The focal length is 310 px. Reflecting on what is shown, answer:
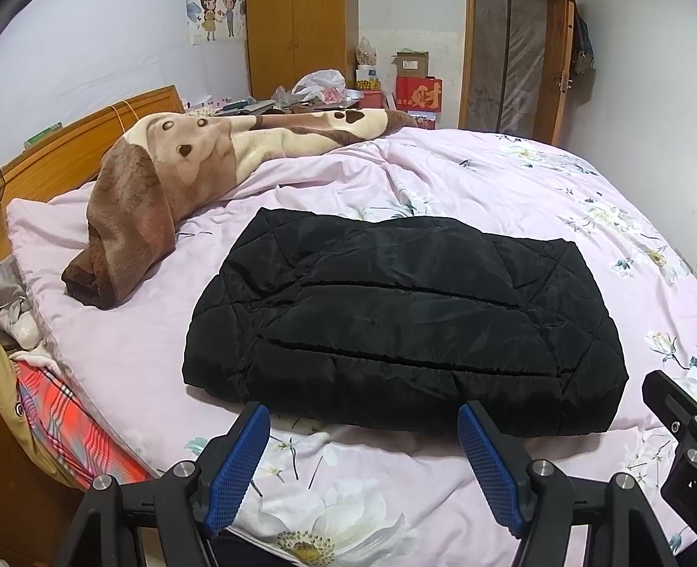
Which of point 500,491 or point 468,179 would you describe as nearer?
point 500,491

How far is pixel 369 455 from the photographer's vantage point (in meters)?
0.25

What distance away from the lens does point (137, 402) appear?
300 millimetres

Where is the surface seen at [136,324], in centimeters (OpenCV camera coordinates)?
(-34.6, 5.5, 41.9)

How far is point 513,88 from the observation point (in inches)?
93.44

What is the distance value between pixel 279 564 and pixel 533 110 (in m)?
3.65

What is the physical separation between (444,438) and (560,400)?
0.387 feet

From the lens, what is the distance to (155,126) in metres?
0.61

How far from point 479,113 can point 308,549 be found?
3426 millimetres

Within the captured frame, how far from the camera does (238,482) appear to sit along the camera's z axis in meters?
0.07

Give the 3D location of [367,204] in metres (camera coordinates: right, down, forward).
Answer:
(0.039, -0.167, 0.640)

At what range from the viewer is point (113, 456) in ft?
0.93

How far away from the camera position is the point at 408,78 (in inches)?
88.79

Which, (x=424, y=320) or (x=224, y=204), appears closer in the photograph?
(x=424, y=320)

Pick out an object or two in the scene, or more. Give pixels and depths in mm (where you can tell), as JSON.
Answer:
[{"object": "wooden headboard", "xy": [66, 139]}, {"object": "black puffy jacket", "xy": [404, 322], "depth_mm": 272}, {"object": "bed", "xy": [470, 169], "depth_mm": 804}]

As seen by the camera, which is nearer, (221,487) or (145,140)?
(221,487)

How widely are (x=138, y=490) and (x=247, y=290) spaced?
0.29 metres

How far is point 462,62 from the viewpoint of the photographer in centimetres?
215.4
